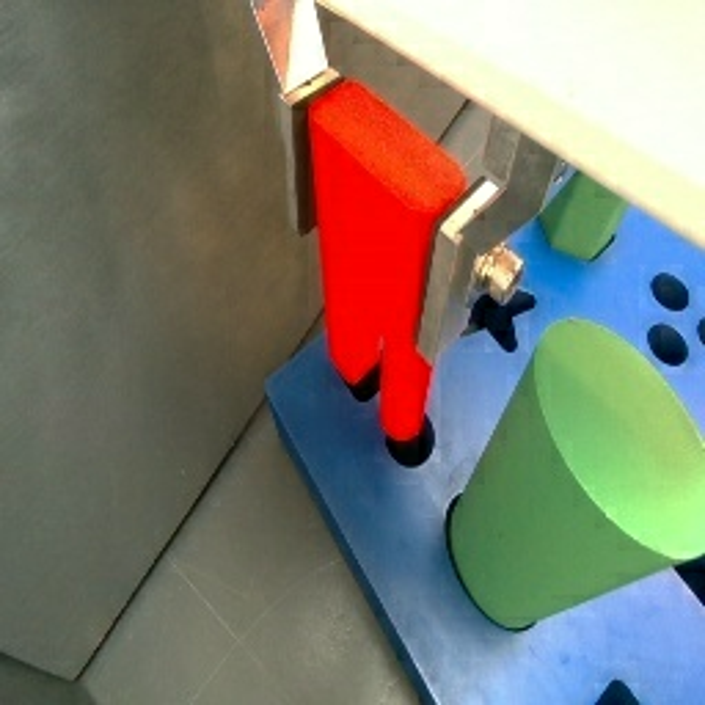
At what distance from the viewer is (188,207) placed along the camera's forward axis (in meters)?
0.224

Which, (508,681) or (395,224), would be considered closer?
(395,224)

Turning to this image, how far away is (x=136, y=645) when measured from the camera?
0.689ft

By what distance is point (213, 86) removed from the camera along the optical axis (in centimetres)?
23.0

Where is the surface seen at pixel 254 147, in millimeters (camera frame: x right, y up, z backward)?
(-51, 89, -245)

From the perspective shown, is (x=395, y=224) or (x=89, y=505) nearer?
(x=395, y=224)

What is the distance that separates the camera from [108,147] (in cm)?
20.2

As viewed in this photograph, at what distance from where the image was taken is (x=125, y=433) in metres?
0.209

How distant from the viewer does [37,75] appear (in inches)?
7.29

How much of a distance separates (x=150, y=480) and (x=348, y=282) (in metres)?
0.137

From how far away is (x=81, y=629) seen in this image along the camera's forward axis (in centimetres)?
20.1

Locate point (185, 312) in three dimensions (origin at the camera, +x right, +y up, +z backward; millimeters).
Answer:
(-83, 17, -225)

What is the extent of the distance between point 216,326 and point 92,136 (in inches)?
3.45

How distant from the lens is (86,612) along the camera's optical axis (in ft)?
0.662

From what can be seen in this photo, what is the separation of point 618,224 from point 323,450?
0.589 feet

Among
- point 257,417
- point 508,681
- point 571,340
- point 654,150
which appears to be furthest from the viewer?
point 257,417

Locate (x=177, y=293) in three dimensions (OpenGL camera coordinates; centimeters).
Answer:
(-8.6, 2.4, -22.2)

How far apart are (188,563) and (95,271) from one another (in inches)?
4.69

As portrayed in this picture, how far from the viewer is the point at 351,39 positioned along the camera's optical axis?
0.924 feet

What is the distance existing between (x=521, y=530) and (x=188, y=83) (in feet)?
0.719

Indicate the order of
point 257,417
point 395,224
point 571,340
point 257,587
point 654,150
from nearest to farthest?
point 654,150
point 571,340
point 395,224
point 257,587
point 257,417

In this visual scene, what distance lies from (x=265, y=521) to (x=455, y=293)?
6.23 inches

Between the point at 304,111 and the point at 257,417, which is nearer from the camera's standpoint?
the point at 304,111
